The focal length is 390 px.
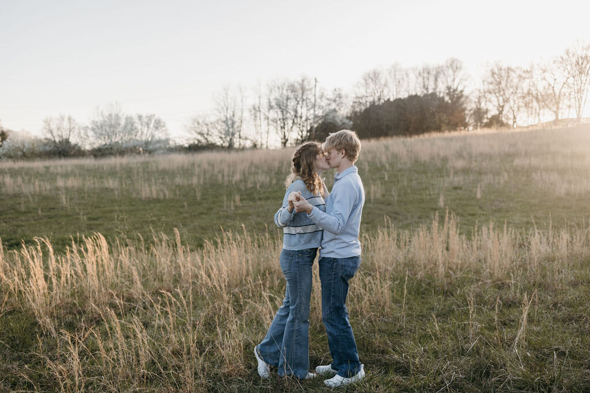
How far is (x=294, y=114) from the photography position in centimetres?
4422

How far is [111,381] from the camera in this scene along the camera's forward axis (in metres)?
3.34

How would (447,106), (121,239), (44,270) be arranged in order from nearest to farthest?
(44,270)
(121,239)
(447,106)

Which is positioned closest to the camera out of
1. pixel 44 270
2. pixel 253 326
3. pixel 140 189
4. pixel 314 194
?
pixel 314 194

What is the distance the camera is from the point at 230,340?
3.81 metres

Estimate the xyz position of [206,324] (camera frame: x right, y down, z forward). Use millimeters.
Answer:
(-1045, 1511, 4664)

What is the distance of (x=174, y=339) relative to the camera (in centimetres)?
392

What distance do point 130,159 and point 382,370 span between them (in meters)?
27.2

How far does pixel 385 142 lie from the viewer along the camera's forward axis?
26.8 metres

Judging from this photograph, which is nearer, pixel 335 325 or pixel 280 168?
pixel 335 325

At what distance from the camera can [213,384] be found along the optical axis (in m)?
3.43

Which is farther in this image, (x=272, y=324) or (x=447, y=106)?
(x=447, y=106)

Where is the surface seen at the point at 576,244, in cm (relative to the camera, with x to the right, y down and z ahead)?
(485, 83, 680)

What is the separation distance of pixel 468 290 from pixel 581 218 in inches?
332

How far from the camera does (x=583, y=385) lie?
3.11 metres

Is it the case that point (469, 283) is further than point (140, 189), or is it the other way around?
point (140, 189)

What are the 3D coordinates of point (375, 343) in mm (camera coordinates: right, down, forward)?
(824, 1501, 4020)

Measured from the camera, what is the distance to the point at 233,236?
11508 millimetres

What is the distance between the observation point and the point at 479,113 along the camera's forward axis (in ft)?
157

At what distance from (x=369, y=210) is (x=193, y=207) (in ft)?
21.7

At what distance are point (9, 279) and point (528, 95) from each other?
52.6m

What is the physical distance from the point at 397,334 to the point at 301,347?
149 centimetres

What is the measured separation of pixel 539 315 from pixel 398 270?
2.19 m
